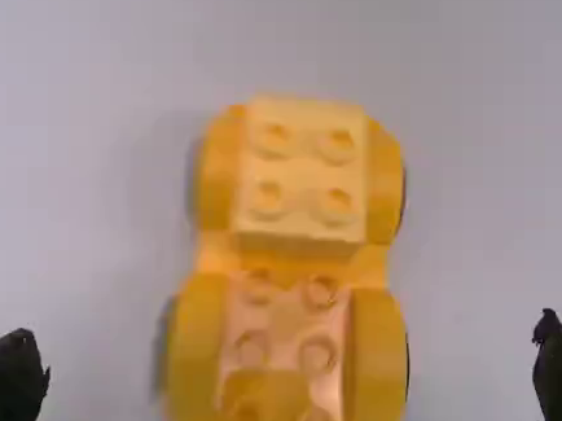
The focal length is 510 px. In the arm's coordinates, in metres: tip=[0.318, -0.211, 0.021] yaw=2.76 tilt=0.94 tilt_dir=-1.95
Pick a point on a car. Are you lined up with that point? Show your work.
Car: at (382, 368)
Where the gripper would land if it went straight down: (289, 373)
Error right in the picture ≈ 0.022 m
Error up in the picture ≈ 0.000 m
Picture right, in the arm's axes = (cos(yaw), sin(yaw)) = (cos(2.76), sin(2.76)) = (-0.928, 0.372)
Picture up, in the arm's axes = (-sin(yaw), cos(yaw)) = (-0.372, -0.928)
Move = error right × picture right + error up × picture up = 0.022 × (-0.928, 0.372) + 0.000 × (-0.372, -0.928) = (-0.020, 0.008) m
Target = tip + move = (0.318, -0.211) + (-0.020, 0.008) = (0.298, -0.203) m
Distance to move = √((-0.020)² + 0.008²) = 0.022 m
Lined up (within 0.02 m)? 0.022 ≥ 0.02, so no
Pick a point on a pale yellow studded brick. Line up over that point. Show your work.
Pale yellow studded brick: at (301, 169)
Where the gripper would land if it went straight down: (289, 373)
Error right in the picture ≈ 0.003 m
Error up in the picture ≈ 0.048 m
Picture right, in the arm's axes = (cos(yaw), sin(yaw)) = (cos(2.76), sin(2.76)) = (-0.928, 0.372)
Picture up, in the arm's axes = (-sin(yaw), cos(yaw)) = (-0.372, -0.928)
Move = error right × picture right + error up × picture up = 0.003 × (-0.928, 0.372) + 0.048 × (-0.372, -0.928) = (-0.021, -0.043) m
Target = tip + move = (0.318, -0.211) + (-0.021, -0.043) = (0.297, -0.254) m
Distance to move = √((-0.021)² + (-0.043)²) = 0.048 m
Lined up to begin with (within 0.02 m)? 0.048 ≥ 0.02, so no
